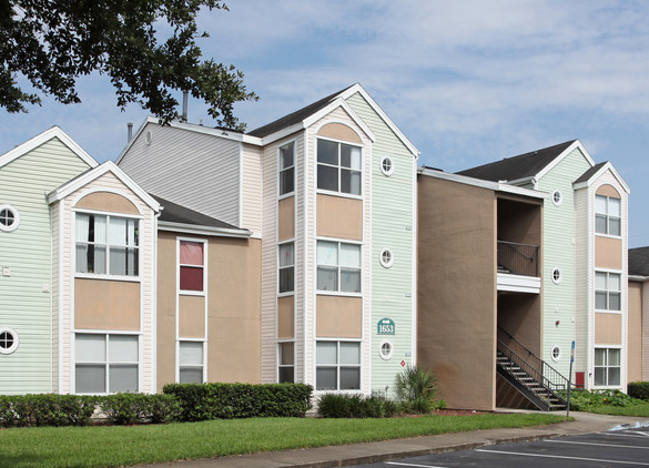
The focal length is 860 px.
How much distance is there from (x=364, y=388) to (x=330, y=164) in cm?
704

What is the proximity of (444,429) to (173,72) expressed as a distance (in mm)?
13716

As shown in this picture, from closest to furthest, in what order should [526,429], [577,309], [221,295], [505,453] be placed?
[505,453] → [526,429] → [221,295] → [577,309]

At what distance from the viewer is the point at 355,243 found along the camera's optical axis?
26.8 m

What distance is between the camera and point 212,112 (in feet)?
29.2

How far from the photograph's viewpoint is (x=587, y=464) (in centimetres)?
1541

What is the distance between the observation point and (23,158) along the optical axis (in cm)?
2240

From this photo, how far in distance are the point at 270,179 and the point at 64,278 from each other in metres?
7.66

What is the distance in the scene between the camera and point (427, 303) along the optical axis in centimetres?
3050

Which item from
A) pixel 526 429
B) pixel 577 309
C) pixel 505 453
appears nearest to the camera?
pixel 505 453

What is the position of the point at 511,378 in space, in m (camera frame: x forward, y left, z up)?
(29.87, -6.43, -5.00)

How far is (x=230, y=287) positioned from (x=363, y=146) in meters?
6.11

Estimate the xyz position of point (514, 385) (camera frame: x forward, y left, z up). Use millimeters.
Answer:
(29713, -6476, -5200)

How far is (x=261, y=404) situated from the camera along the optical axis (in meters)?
23.8

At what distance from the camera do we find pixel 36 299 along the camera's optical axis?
72.7 ft

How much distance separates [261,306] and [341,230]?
11.4 ft

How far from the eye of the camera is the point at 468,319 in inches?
1138

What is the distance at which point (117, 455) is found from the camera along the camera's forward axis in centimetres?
1416

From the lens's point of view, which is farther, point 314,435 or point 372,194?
point 372,194

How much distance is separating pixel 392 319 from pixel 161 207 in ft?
28.1

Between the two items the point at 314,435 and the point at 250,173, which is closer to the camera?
the point at 314,435

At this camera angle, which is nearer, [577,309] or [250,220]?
[250,220]

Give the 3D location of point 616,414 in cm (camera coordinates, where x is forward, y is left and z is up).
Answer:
(2711, -903, -561)
